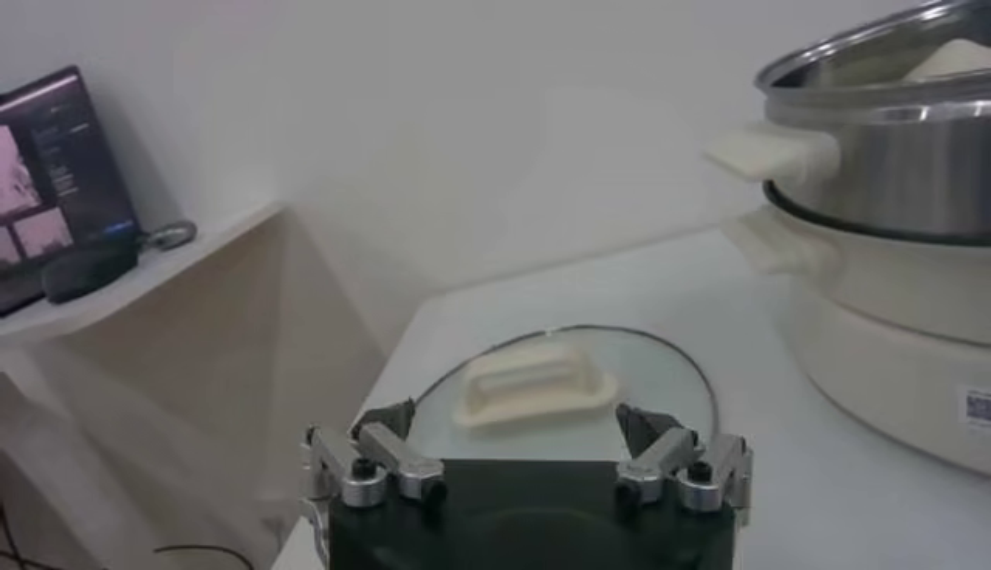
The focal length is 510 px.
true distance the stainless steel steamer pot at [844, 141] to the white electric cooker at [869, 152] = 0.013 metres
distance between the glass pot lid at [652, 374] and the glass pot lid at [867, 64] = 0.292 metres
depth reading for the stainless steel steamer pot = 0.249 metres
